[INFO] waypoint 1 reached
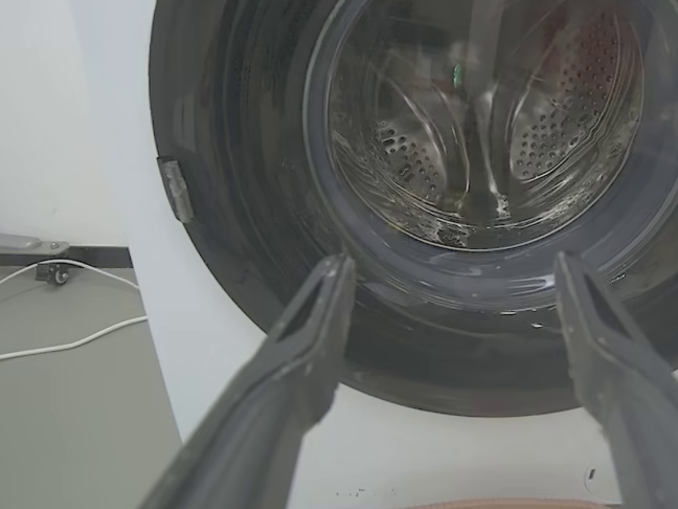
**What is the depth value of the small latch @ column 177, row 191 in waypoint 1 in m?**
0.399

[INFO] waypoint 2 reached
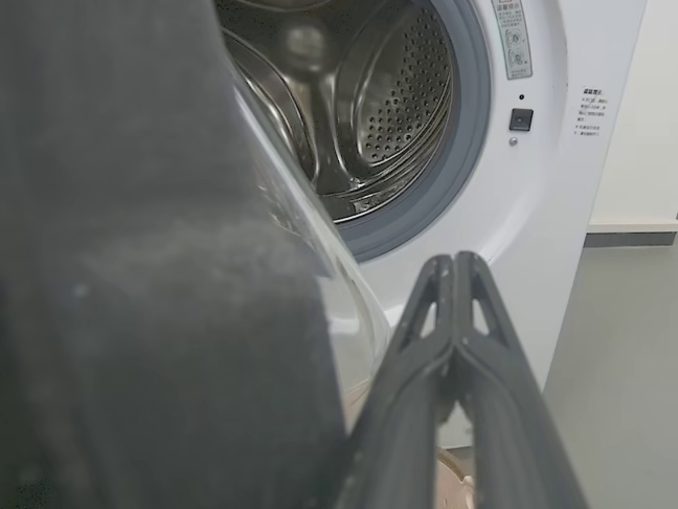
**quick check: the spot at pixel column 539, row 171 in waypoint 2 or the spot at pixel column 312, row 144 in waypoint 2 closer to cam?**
spot at pixel column 539, row 171 in waypoint 2

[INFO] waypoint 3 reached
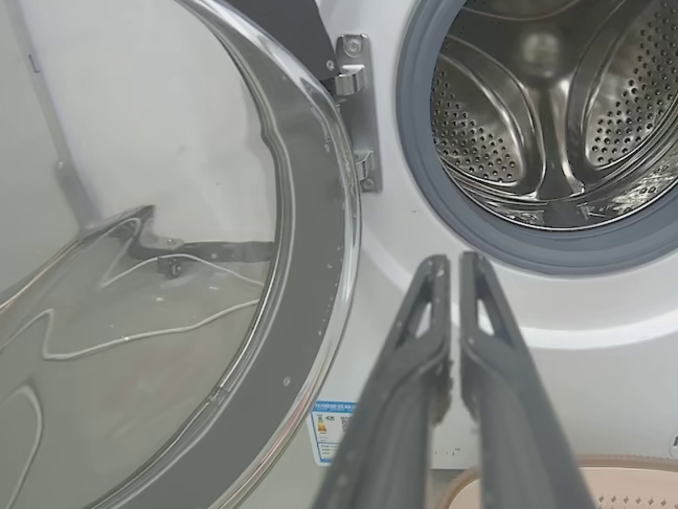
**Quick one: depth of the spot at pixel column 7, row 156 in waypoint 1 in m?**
1.135

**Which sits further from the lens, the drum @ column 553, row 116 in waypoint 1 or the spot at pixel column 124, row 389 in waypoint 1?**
spot at pixel column 124, row 389 in waypoint 1

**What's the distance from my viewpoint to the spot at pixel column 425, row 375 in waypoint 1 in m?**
0.447

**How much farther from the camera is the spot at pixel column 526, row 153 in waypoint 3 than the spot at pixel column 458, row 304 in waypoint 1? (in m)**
0.353

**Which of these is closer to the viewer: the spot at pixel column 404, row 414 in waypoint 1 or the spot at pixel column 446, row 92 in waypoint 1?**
spot at pixel column 446, row 92 in waypoint 1

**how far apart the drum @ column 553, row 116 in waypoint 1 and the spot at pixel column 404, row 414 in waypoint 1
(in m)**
0.327

